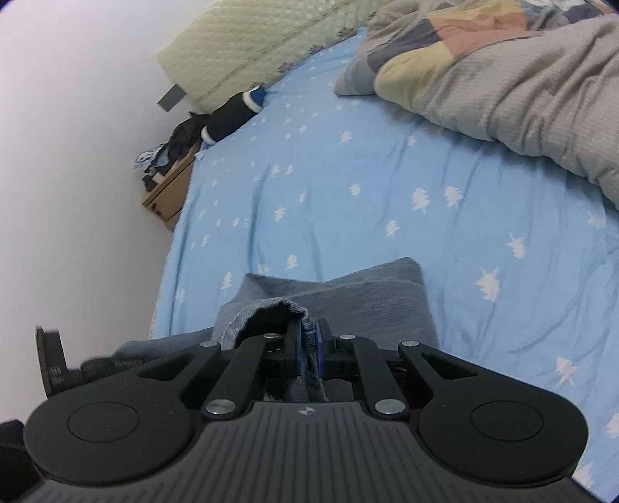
### Work out how far the point at (x=370, y=23) is from the camera's viewpoint. Answer in a sentence.
In camera coordinates, the point at (x=370, y=23) has a depth of 30.2 inches.

### Work out how far the point at (x=279, y=95) is from the camera's viewpoint. Answer in a sentence.
In camera coordinates, the point at (x=279, y=95) has a depth of 40.9 inches.

### Work out how far the point at (x=296, y=145) is from the camera's viewpoint. Answer in a sentence.
In camera coordinates, the point at (x=296, y=145) has a depth of 27.1 inches.

### Work out how far the point at (x=421, y=43) is from the camera's viewpoint. Answer in a sentence.
In camera coordinates, the point at (x=421, y=43) has a depth of 16.1 inches.

### Work out how far the point at (x=69, y=153) is from the camera's viewpoint. Answer in a sentence.
In camera coordinates, the point at (x=69, y=153) has a depth of 37.1 inches.

### Work out how far the point at (x=203, y=278) is from the camera's viewpoint. Answer in a sentence.
In camera coordinates, the point at (x=203, y=278) has a depth of 24.2 inches.

### How much distance lies between the point at (x=279, y=95) and the point at (x=421, y=43), point to point? Answer in a sentence.
Measured in 3D, the distance from the point at (x=279, y=95) to the point at (x=421, y=43) is 29.6 inches.

### How far is the point at (x=160, y=213) from me, looking through this camera? Answer in a sentence.
The camera is separated from the point at (x=160, y=213) by 54.6 inches.

